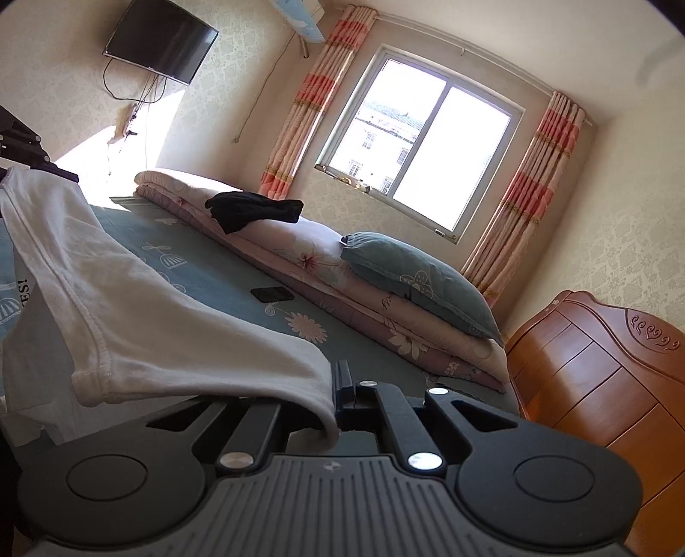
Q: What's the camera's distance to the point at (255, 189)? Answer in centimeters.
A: 281.6 centimeters.
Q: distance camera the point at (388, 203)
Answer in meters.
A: 2.614 meters.
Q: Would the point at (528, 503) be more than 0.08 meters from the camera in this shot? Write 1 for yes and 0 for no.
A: 0
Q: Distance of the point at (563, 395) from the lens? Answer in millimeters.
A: 889 millimeters.
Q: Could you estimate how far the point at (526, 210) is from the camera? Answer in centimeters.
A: 209.0 centimeters.
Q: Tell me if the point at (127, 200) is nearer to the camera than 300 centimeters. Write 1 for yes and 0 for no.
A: 1
